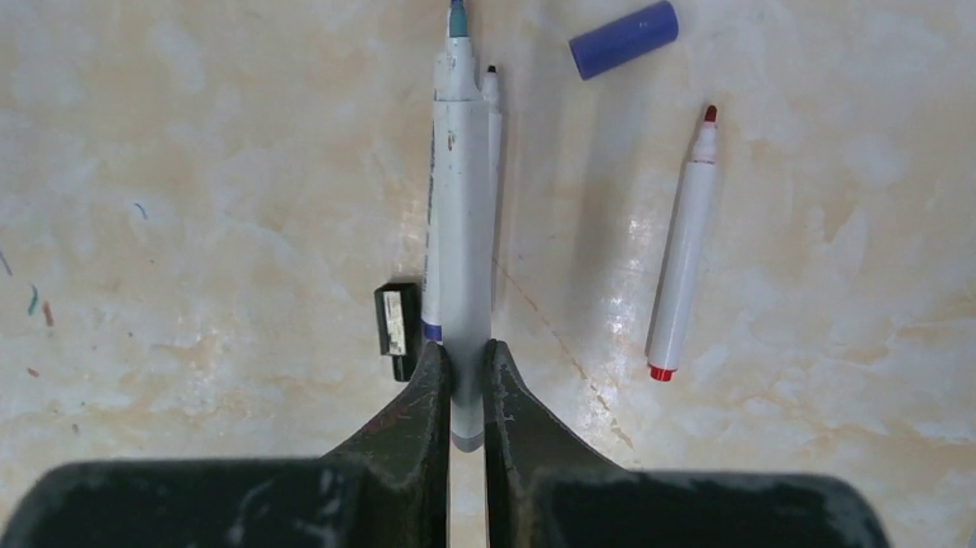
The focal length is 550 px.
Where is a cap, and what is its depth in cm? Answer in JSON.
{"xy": [639, 33], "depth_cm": 16.2}
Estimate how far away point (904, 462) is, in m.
0.186
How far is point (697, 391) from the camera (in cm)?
18.9
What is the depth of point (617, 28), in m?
0.164
